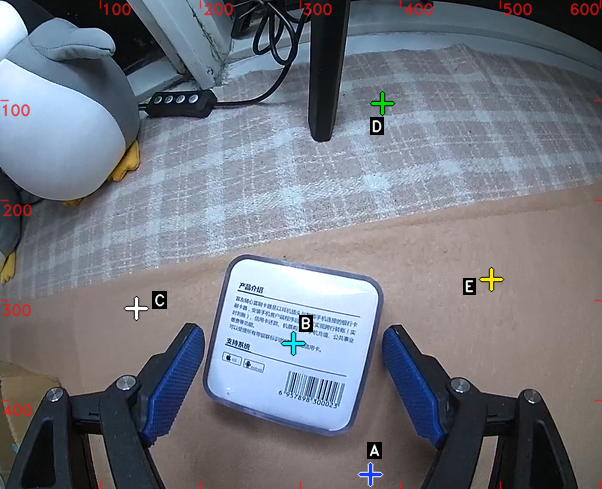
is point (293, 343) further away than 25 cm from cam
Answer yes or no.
No.
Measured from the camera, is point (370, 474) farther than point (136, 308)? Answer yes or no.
No.
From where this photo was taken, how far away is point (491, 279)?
11.9 cm or so.
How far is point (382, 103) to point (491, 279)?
I'd say 12.8 cm.
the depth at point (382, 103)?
Approximately 16.2 cm.
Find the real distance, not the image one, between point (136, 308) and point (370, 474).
Best guess: 16.9 cm.
